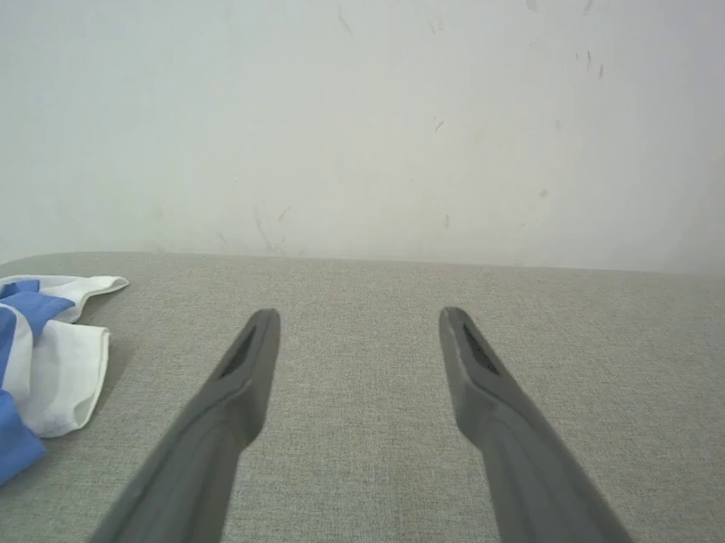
(1) depth from camera for the spot at [677, 337]
Solution: 335 millimeters
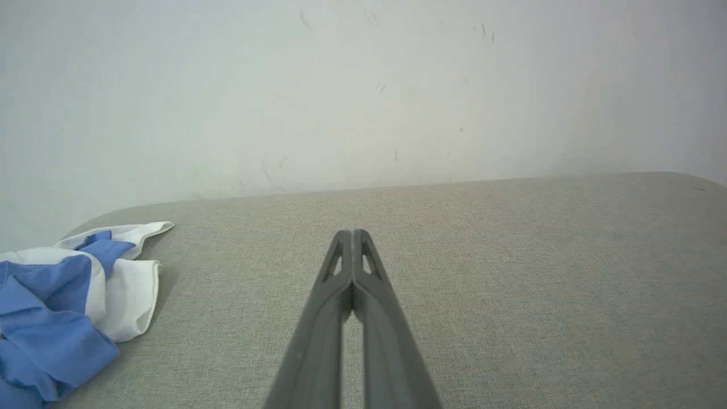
(2) depth from camera for the spot at [141, 366]
Solution: 212 millimeters
